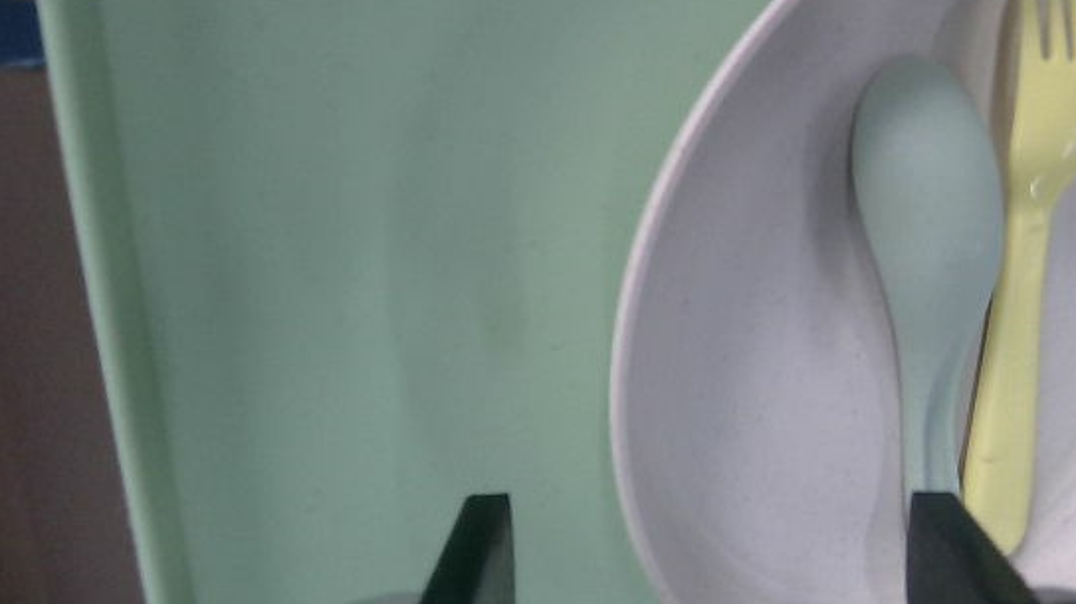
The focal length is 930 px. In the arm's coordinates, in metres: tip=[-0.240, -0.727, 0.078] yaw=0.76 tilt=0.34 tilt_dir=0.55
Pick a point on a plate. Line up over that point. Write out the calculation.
Plate: pixel (753, 373)
Going straight down, the gripper lands at: (638, 448)
Offset right in the picture ≈ 0.035 m
Offset up in the picture ≈ 0.007 m
Picture right, in the arm's axes = (cos(yaw), sin(yaw)) = (cos(0.76), sin(0.76)) = (0.725, 0.689)
Picture up, in the arm's axes = (-sin(yaw), cos(yaw)) = (-0.689, 0.725)
Move = offset right · picture right + offset up · picture up = 0.035 · (0.725, 0.689) + 0.007 · (-0.689, 0.725) = (0.021, 0.029) m
New position = tip + move = (-0.240, -0.727) + (0.021, 0.029) = (-0.219, -0.698) m
Distance to move = √(0.021² + 0.029²) = 0.036 m
Already lined up (within 0.02 m)? 0.036 ≥ 0.02, so no
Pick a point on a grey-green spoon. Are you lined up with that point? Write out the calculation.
Grey-green spoon: pixel (926, 165)
Going straight down, the gripper lands at: (638, 448)
Offset right in the picture ≈ 0.073 m
Offset up in the picture ≈ 0.055 m
Picture right, in the arm's axes = (cos(yaw), sin(yaw)) = (cos(0.76), sin(0.76)) = (0.725, 0.689)
Picture up, in the arm's axes = (-sin(yaw), cos(yaw)) = (-0.689, 0.725)
Move = offset right · picture right + offset up · picture up = 0.073 · (0.725, 0.689) + 0.055 · (-0.689, 0.725) = (0.015, 0.090) m
New position = tip + move = (-0.240, -0.727) + (0.015, 0.090) = (-0.225, -0.637) m
Distance to move = √(0.015² + 0.090²) = 0.091 m
Lined up (within 0.02 m)? 0.091 ≥ 0.02, so no
